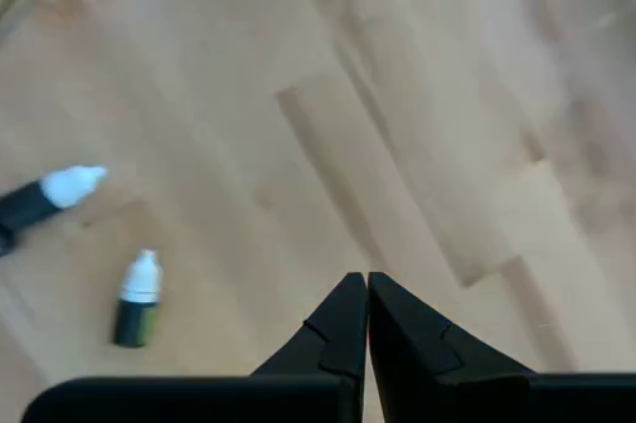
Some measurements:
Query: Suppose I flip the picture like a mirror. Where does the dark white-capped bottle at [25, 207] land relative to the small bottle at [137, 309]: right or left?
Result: Right
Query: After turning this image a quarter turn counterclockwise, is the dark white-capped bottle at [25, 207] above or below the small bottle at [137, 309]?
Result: Below
